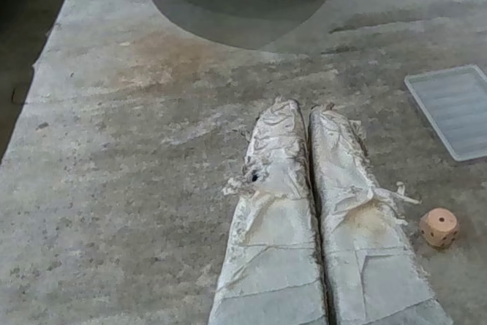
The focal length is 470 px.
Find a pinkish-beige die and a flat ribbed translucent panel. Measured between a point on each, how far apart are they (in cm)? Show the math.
Pinkish-beige die: at (439, 228), depth ~ 79.0 cm
Flat ribbed translucent panel: at (471, 111), depth ~ 103.5 cm
Gap across the image ~ 27.1 cm
Depth gap = 103.5 - 79.0 = 24.5 cm
Straight-line distance = sqrt(gap across the image**2 + depth gap**2) = sqrt(27.1**2 + 24.5**2) = 36.5 cm
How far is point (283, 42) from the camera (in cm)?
127.5
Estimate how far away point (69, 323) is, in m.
0.779
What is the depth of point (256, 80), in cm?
117.5
